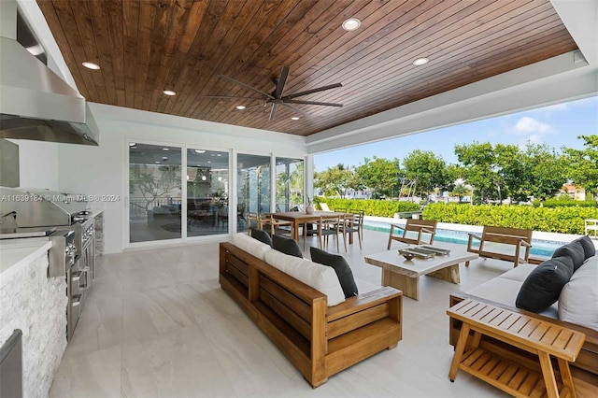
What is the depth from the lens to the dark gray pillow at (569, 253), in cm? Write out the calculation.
Opposite edges: (556, 248), (581, 265)
True span parallel to the image plane ≈ 27.6 cm
Span in the image = √((581 - 556)² + (265 - 248)²) = 30 px
Focal length ≈ 260 px
Distance = focal length · true span / span in the image = 260 · 27.6 / 30 = 239.2 cm
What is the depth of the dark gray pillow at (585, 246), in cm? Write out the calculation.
Opposite edges: (580, 237), (592, 256)
True span parallel to the image plane ≈ 23.6 cm
Span in the image = √((592 - 580)² + (256 - 237)²) = 22 px
Distance = focal length · true span / span in the image = 260 · 23.6 / 22 = 278.9 cm
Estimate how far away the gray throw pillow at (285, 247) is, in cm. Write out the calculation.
Opposite edges: (272, 235), (302, 257)
True span parallel to the image plane ≈ 36.3 cm
Span in the image = √((302 - 272)² + (257 - 235)²) = 37 px
Distance = focal length · true span / span in the image = 260 · 36.3 / 37 = 255.1 cm
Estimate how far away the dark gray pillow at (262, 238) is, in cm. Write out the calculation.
Opposite edges: (250, 227), (272, 247)
True span parallel to the image plane ≈ 35.4 cm
Span in the image = √((272 - 250)² + (247 - 227)²) = 30 px
Distance = focal length · true span / span in the image = 260 · 35.4 / 30 = 306.8 cm
